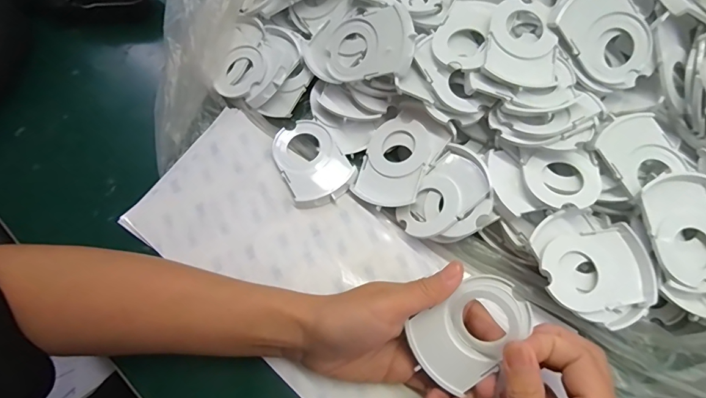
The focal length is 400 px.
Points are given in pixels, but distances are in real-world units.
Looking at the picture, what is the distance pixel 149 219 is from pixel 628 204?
386 millimetres

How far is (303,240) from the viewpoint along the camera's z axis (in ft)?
1.10

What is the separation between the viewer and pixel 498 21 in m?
0.31

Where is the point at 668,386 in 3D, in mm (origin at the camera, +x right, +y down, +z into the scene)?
(218, 130, 271)

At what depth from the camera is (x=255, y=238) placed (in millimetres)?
337

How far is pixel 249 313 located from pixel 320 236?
0.09 meters

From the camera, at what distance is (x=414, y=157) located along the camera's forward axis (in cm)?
33.2

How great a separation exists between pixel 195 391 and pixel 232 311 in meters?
0.08

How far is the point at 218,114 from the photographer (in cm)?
37.8

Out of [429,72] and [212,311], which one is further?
[429,72]

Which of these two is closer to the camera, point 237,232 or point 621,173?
point 621,173

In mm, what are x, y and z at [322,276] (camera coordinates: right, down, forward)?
(-24, 61, 320)

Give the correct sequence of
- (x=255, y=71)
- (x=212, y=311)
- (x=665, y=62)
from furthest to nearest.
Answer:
(x=255, y=71)
(x=665, y=62)
(x=212, y=311)

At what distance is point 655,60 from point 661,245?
0.463ft

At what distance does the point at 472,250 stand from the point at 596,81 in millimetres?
164

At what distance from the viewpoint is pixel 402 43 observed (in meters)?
0.32

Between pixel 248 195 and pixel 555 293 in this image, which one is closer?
pixel 555 293

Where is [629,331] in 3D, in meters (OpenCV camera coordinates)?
(0.208, 0.099, 0.295)

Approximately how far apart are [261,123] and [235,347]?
19.2 cm

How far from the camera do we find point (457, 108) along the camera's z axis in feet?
1.03

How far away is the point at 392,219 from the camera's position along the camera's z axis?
1.100 feet

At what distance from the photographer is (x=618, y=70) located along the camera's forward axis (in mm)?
307

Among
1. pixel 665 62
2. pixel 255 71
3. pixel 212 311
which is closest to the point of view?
pixel 212 311
